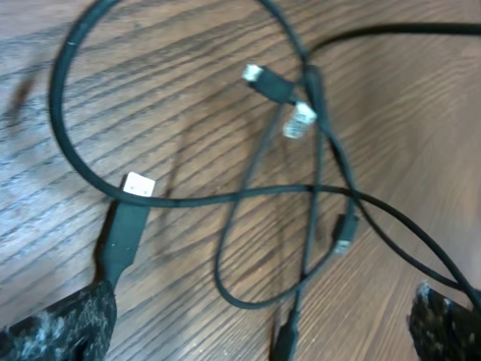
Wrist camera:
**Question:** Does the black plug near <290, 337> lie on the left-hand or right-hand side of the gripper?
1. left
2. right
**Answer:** 2.

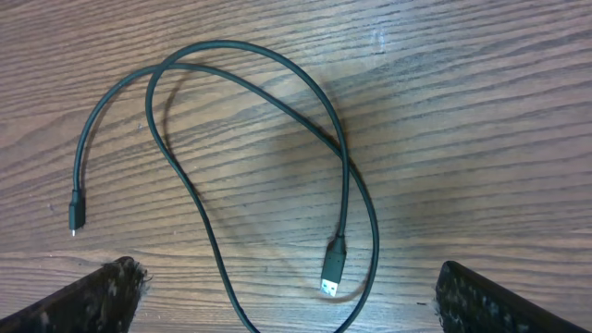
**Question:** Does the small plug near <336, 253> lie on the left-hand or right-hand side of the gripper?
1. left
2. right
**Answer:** 2.

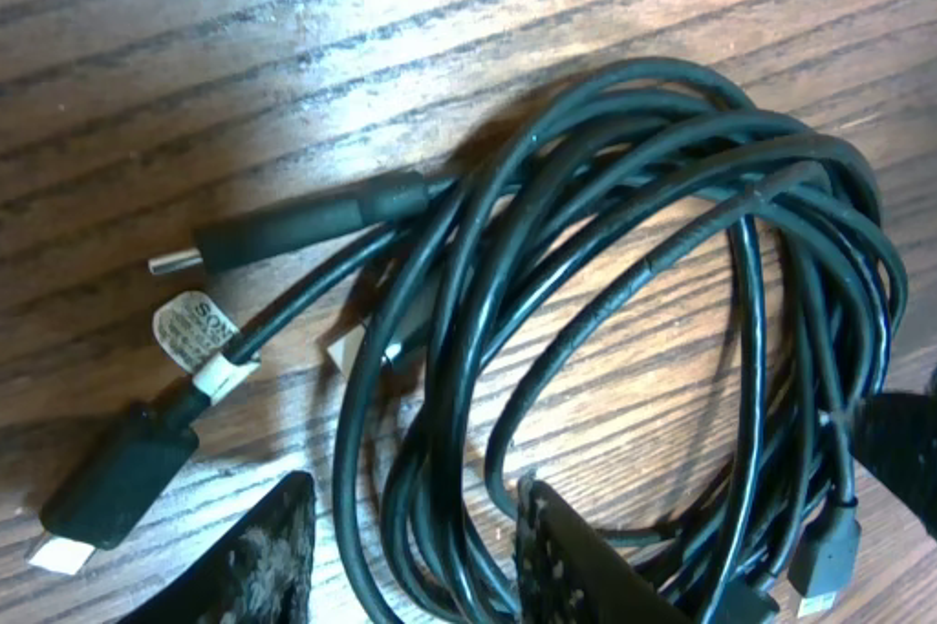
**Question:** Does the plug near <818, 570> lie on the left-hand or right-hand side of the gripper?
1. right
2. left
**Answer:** 1.

